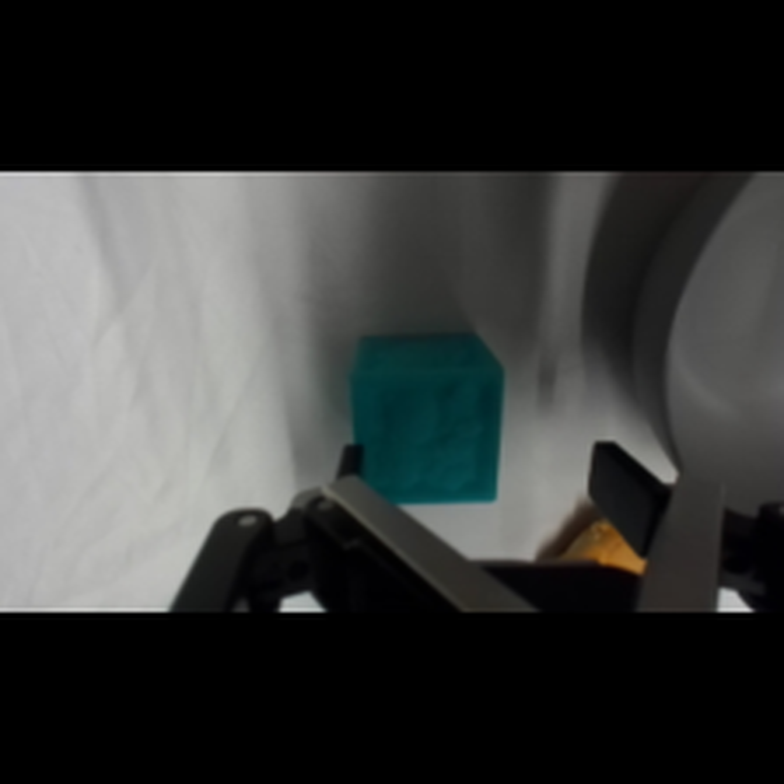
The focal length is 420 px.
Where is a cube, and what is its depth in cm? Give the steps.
Location: (428, 421)
Edges: (351, 418), (498, 418)
Span in the image = 498 - 351 = 147 px
True span ~ 5.4 cm
Distance = focal length * true span / span in the image = 420 * 5.4 / 147 = 15.4 cm
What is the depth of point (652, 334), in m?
0.161
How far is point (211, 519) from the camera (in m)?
0.230
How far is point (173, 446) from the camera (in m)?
0.215
